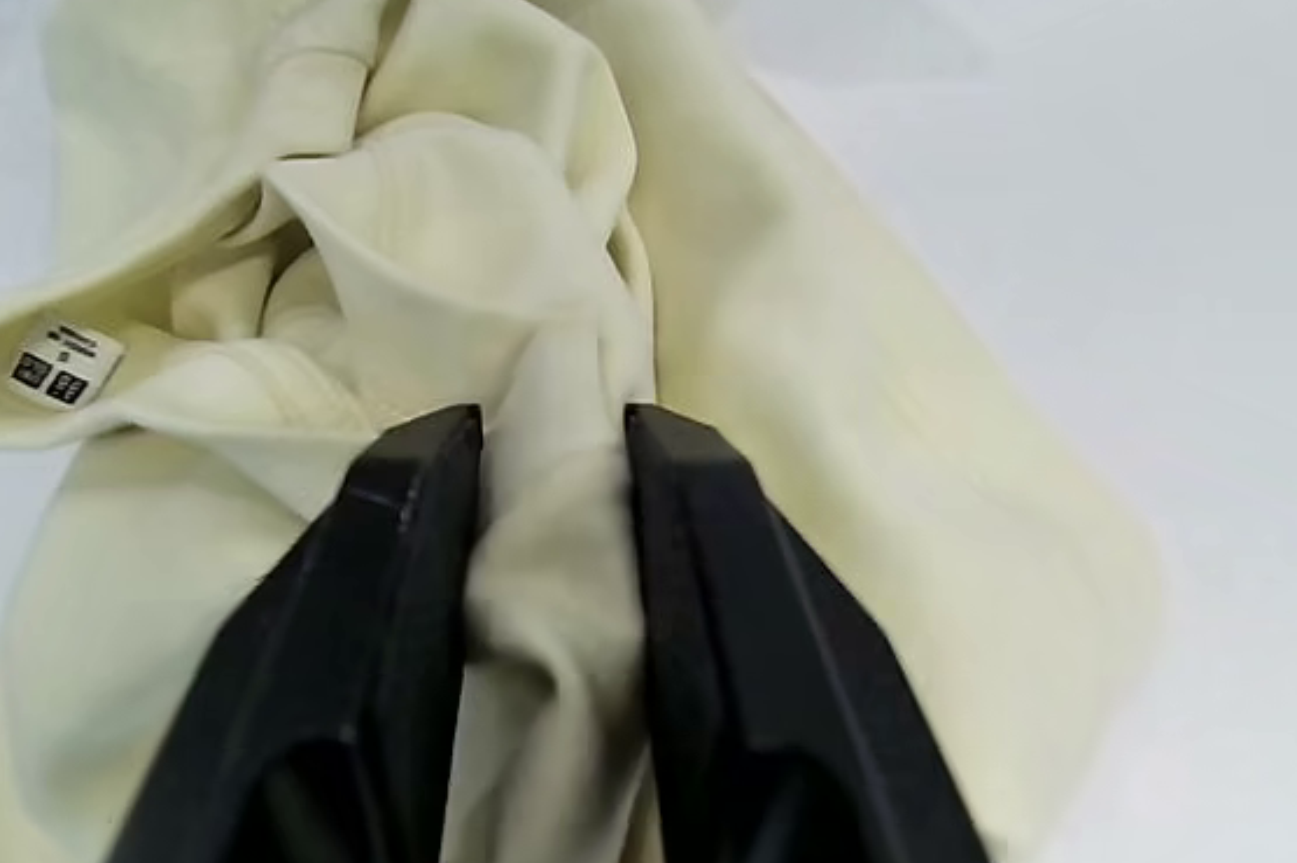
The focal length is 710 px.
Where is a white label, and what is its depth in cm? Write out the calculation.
Location: (66, 365)
Edges: (45, 404), (82, 329)
Span in the image = √((82 - 45)² + (404 - 329)²) = 84 px
Actual span ≈ 1.4 cm
Depth = focal length × actual span / span in the image = 710 × 1.4 / 84 = 11.8 cm
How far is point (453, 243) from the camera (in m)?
0.110
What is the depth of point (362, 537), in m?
0.065
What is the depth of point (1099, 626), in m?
0.096
